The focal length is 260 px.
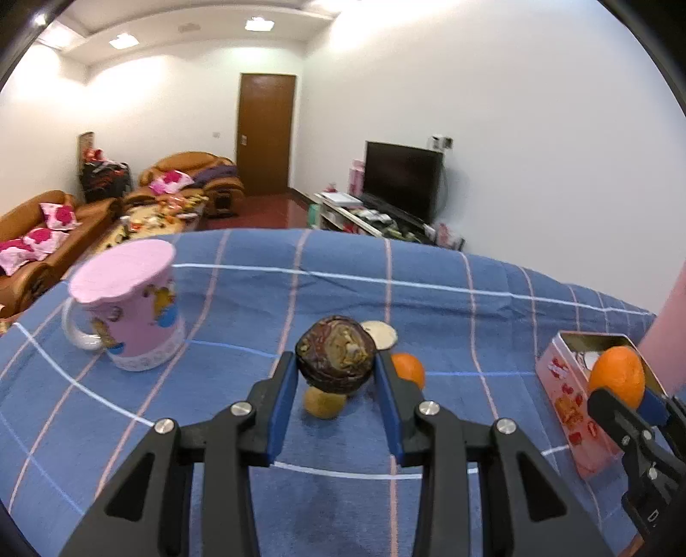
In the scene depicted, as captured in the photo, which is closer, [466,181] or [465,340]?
[465,340]

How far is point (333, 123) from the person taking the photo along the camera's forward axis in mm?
2542

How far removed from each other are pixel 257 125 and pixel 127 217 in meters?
3.005

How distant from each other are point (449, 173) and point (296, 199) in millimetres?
2916

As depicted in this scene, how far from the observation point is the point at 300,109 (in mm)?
3372

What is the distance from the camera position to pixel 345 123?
7.593 ft

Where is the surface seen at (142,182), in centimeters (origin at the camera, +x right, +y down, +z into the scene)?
(-257.5, -148.1, 258.1)

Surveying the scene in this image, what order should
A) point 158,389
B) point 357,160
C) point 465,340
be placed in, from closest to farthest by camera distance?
point 158,389
point 465,340
point 357,160

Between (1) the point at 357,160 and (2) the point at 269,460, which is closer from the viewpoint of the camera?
(2) the point at 269,460

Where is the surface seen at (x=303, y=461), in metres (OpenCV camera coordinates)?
(-0.019, 0.102, 0.135)

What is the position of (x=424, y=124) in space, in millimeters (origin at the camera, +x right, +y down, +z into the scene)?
(604, -1136, 1437)

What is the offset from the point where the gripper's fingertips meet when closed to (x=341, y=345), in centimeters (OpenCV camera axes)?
(0.3, -1.2, -1.7)

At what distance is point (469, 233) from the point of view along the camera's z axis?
132.4cm

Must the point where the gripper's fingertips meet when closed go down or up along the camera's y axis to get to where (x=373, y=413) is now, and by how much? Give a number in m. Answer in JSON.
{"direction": "down", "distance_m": 0.051}

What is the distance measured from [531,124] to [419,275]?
1.282 metres

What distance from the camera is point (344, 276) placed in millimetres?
253

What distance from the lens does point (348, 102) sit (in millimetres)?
2178

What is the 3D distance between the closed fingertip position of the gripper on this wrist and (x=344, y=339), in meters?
0.022

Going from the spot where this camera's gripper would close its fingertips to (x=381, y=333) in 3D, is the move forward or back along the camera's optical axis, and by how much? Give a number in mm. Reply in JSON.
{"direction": "forward", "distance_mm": 74}

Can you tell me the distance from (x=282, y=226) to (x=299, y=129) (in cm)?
194.8

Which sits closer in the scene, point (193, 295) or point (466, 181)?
point (193, 295)

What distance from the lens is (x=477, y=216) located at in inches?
49.22

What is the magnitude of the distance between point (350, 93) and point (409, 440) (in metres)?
2.930

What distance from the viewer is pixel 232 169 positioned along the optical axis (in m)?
2.975

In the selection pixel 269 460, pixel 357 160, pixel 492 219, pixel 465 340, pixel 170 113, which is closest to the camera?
pixel 269 460

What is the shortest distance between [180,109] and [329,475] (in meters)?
4.363

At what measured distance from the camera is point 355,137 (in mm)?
2223
